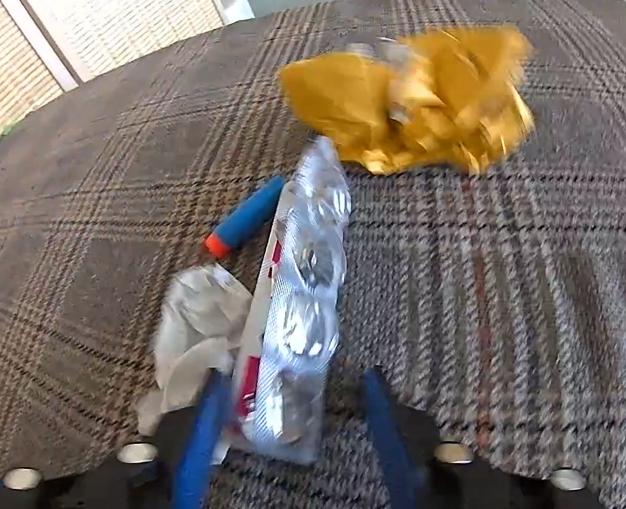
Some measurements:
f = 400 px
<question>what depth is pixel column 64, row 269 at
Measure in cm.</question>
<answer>About 20.8 cm.</answer>
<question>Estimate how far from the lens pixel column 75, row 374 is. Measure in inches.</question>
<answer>The depth is 6.2 in.</answer>
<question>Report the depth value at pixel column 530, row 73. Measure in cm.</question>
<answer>Close to 20.1 cm.</answer>
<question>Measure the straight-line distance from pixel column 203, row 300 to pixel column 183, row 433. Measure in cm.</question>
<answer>Straight line: 6.9 cm.</answer>
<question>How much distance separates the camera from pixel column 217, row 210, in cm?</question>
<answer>Its depth is about 19.6 cm.</answer>
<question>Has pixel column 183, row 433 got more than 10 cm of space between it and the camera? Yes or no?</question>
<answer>no</answer>
